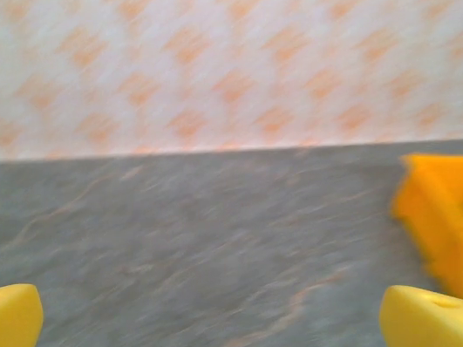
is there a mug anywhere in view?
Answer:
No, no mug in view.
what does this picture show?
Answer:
A blurry wrist-cam view of a mostly empty grey veined surface, with yellow gripper tips at the bottom corners and part of an orange-yellow object at the right.
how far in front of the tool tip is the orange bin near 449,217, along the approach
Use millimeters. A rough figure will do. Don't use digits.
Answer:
two hundred twenty-nine millimetres
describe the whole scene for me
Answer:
A grey, marble-look surface with lighter veins fills most of the view, with a pale wall or backing behind it that has a repeating peach-orange pattern. A bright orange-yellow object, possibly a bin, is cut off by the right edge. Two yellow gripper fingertips show in the bottom corners, and the image is a bit blurry.
